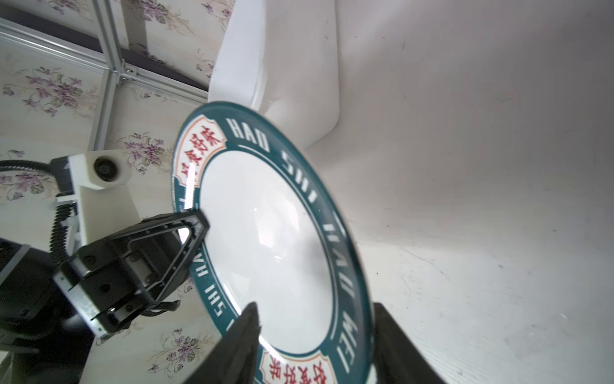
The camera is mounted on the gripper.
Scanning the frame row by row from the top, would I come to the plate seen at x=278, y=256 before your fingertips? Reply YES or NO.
YES.
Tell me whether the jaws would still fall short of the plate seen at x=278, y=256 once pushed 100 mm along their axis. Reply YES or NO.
NO.
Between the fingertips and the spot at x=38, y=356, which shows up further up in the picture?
The fingertips are further up in the picture.
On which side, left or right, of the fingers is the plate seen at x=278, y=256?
To bring the tool in line with the plate seen at x=278, y=256, nudge it left.
